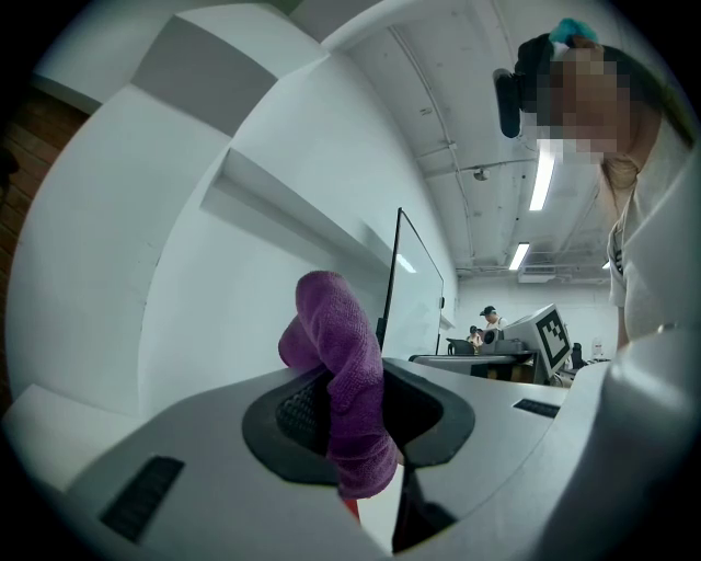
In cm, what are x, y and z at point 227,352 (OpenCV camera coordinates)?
(-41.9, 24.8, 45.2)

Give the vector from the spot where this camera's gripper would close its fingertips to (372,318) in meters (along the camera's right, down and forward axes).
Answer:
(0.140, 0.223, 1.021)

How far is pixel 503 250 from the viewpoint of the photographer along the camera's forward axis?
3.169 meters

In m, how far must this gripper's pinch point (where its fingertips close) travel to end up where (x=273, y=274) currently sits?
0.583

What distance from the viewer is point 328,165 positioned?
2.017 feet

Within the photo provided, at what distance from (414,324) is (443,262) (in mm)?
2211

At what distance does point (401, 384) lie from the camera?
7.4 cm

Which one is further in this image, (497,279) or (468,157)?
(497,279)

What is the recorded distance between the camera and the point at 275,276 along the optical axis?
0.607 meters

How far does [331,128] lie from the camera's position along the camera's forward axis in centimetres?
62.1

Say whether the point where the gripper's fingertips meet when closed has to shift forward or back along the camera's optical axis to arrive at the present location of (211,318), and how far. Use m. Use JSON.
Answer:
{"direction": "forward", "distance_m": 0.314}

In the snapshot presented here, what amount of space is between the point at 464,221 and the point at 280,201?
3.174m

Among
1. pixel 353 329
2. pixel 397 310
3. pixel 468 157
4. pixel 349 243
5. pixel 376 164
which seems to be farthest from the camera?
pixel 468 157

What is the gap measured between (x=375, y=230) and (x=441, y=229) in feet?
8.021

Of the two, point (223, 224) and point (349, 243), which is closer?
point (223, 224)

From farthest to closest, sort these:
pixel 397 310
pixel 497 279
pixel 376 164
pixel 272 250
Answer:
1. pixel 497 279
2. pixel 376 164
3. pixel 397 310
4. pixel 272 250

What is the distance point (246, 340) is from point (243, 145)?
63.0 cm

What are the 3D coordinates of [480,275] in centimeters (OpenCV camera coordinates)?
(385.2, -9.9, 423.2)

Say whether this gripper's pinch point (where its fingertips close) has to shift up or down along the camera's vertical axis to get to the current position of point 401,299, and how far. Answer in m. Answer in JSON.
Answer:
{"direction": "down", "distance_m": 0.046}

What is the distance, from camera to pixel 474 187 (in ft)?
6.711

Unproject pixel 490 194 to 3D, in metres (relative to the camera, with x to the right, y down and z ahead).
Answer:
(2.247, -1.375, 2.046)

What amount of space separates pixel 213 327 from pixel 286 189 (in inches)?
20.13

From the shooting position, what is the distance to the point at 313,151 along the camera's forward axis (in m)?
0.552

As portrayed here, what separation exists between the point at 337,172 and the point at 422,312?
3.141ft

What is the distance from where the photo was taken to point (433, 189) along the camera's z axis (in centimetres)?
213.4

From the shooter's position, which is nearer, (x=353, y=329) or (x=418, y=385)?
(x=418, y=385)

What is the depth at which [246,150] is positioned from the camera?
1.181 ft
